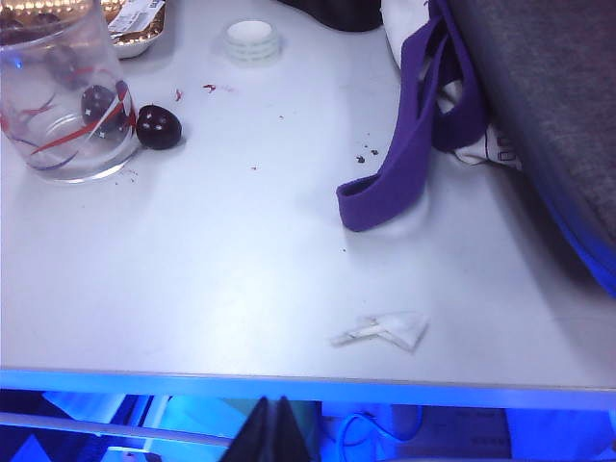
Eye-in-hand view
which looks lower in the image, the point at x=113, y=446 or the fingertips The point at x=113, y=446.
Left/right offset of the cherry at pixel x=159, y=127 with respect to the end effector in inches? 3.7 inches to the left.
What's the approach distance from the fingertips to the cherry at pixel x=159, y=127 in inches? 8.2 inches.
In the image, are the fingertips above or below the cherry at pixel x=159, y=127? Below.
